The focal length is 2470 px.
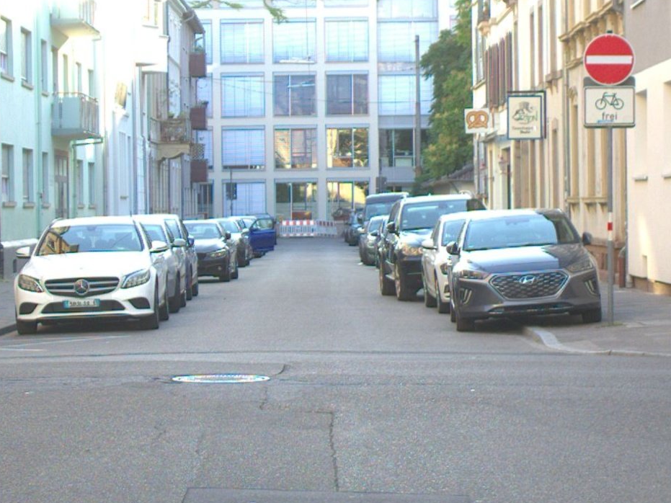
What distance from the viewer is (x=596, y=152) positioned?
5088 centimetres

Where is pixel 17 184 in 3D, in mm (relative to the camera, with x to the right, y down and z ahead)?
(-6639, -1377, 51316)

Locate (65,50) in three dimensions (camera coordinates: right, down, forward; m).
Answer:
(-6.76, -4.99, 61.59)

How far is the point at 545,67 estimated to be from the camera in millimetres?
61517

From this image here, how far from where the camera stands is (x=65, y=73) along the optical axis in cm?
6162

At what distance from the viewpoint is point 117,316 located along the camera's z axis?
30872 millimetres

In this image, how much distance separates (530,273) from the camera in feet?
97.7

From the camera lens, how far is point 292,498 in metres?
12.3

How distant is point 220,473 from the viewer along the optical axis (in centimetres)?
1325

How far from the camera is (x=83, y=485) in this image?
12.8m

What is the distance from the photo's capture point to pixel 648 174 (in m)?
42.7

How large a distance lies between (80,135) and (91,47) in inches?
154

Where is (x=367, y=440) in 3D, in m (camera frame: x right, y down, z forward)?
(0.19, 1.14, 15.08)
